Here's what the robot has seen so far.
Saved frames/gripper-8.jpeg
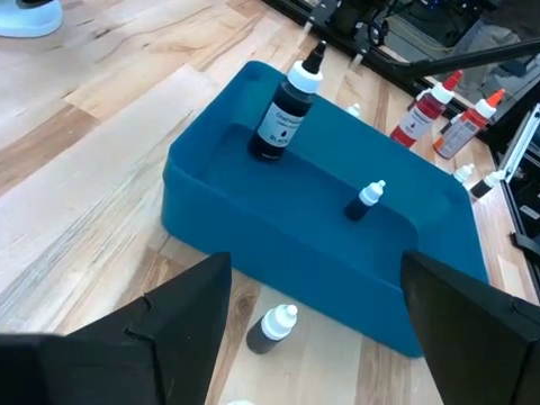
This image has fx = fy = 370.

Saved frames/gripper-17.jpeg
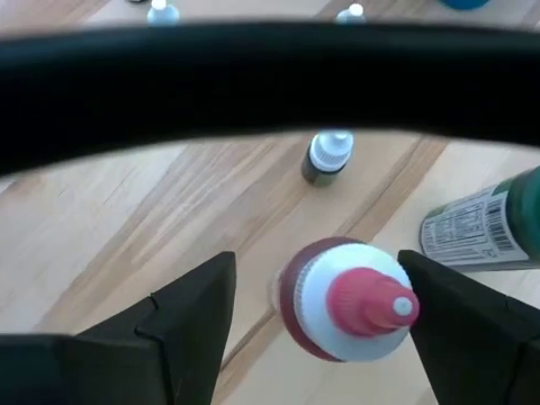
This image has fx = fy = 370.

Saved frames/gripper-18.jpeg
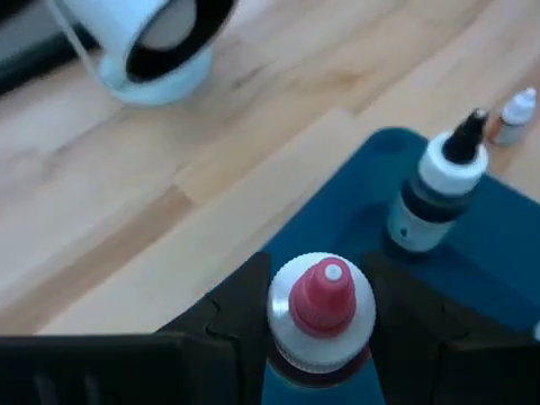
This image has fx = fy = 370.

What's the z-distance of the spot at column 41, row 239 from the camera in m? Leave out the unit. 0.269
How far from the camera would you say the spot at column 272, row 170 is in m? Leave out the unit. 0.287
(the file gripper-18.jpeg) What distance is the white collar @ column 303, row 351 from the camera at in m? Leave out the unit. 0.081
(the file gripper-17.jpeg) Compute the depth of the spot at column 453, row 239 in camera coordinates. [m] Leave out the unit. 0.151
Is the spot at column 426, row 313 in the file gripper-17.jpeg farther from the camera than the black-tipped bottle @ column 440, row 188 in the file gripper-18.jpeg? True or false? false
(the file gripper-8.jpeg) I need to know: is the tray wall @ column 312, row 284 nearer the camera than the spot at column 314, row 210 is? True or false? true
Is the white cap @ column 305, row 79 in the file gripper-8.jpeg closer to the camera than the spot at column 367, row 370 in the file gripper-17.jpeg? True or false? false
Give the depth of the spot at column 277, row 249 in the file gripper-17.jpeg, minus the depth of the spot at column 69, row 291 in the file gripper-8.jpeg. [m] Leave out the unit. -0.033
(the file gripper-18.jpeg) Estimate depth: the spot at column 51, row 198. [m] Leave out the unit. 0.287
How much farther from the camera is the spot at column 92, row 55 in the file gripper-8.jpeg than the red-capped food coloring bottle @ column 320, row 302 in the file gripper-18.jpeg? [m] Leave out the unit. 0.286
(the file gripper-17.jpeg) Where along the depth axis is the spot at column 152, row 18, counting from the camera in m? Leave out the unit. 0.202
